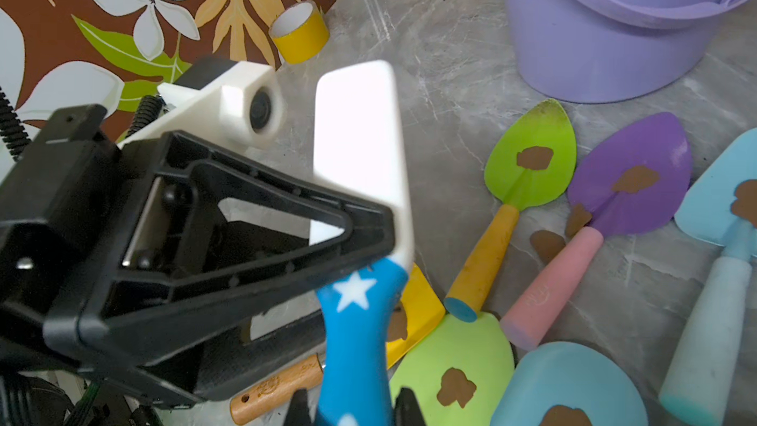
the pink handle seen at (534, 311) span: 10.3cm
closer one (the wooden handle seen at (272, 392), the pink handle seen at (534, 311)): the pink handle
